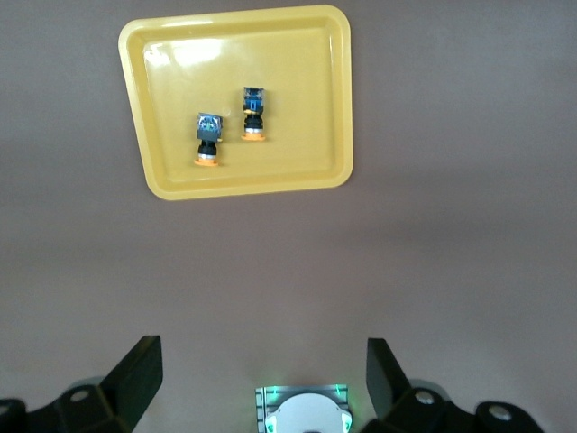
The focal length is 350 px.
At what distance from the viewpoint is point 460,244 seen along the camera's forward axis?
63.5cm

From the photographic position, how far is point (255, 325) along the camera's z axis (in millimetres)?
681

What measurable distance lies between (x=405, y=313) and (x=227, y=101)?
20.02 inches

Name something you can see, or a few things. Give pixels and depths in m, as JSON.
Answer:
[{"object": "tray", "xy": [297, 108], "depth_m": 0.558}]

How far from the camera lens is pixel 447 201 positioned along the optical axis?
60.9 cm

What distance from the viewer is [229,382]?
723 millimetres

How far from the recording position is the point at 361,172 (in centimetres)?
59.0

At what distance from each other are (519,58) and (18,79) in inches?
30.62

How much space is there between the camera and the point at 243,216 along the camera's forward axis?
0.61 metres

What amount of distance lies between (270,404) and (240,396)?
0.07 meters

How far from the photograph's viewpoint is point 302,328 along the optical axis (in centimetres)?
68.5

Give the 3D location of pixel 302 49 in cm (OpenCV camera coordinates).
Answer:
(1.8, -25.7, 53.0)

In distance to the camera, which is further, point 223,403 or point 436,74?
point 223,403

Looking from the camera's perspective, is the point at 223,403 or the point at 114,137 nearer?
the point at 114,137

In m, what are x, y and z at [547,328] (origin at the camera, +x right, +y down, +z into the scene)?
(0.518, 0.224, 0.697)

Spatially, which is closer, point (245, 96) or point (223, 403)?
point (245, 96)

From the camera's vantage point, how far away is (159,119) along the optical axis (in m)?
0.56

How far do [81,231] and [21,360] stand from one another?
32.4 cm
